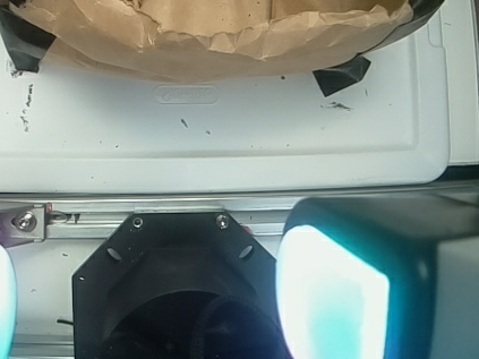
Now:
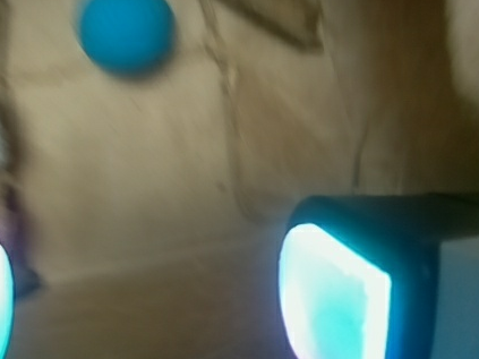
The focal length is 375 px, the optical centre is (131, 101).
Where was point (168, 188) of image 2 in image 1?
[227, 26]
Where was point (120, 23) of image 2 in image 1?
out of view
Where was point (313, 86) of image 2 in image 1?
out of view
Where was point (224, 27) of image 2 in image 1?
out of view
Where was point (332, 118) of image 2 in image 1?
[331, 6]
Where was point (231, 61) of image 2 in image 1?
out of view
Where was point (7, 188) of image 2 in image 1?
[129, 6]
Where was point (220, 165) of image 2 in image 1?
[260, 19]
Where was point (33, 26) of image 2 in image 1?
out of view
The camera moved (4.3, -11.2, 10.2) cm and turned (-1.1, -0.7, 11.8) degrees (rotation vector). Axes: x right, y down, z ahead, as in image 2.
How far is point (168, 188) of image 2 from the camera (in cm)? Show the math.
Match in image 1: (227, 26)
Lens distortion: small
With the camera's turn undone = (227, 26) rotated by (1.1, 0.7, -11.8) degrees = (214, 0)
Parallax in y = 0 − 188 = -188 px
Pixels from centre = 0 − 101 = -101 px
Depth = (focal length × move down − pixels from centre × move ahead) ÷ parallax = (375 × (-11.2) − (-101) × 10.2) ÷ (-188) = (-4200 − (-1030.2)) ÷ (-188) = -3169.8 ÷ (-188) = 16.9 cm
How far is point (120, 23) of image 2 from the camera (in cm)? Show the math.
Match in image 1: out of view, so can't triangulate
Depth ≈ 14.1 cm
